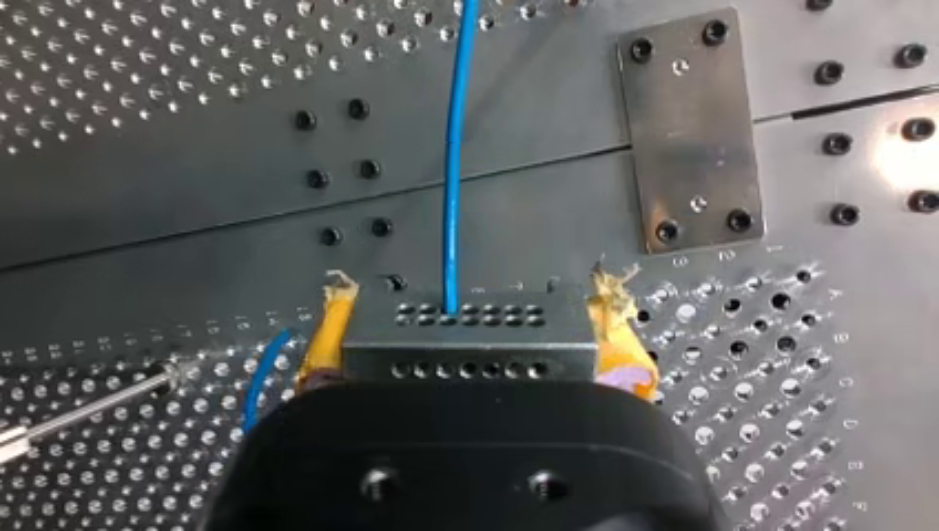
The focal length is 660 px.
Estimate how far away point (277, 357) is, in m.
0.379
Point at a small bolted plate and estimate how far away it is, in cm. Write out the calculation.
Location: (692, 133)
Opposite edges: (630, 139), (750, 124)
Apparent span = √((750 − 630)² + (139 − 124)²) = 121 px
Real span ≈ 5.4 cm
Distance from the camera = focal length × real span / apparent span = 660 × 5.4 / 121 = 29.5 cm
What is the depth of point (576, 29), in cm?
32.7
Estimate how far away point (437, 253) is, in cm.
34.6
